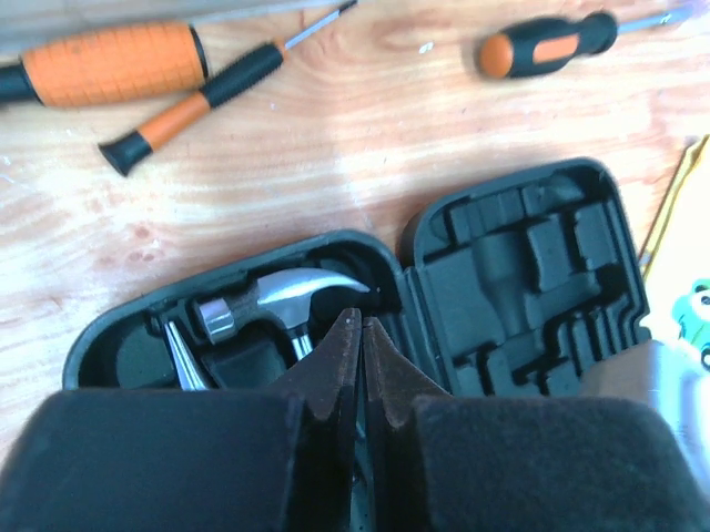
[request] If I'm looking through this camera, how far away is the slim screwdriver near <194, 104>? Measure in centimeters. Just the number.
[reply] 18.8
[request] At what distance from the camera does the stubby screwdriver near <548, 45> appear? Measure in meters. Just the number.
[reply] 0.238
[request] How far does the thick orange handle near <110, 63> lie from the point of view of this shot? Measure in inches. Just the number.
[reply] 6.5
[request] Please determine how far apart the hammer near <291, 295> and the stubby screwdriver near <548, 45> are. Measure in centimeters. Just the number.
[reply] 19.7
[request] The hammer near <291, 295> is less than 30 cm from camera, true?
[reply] Yes
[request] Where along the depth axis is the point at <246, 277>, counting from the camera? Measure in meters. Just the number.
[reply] 0.185
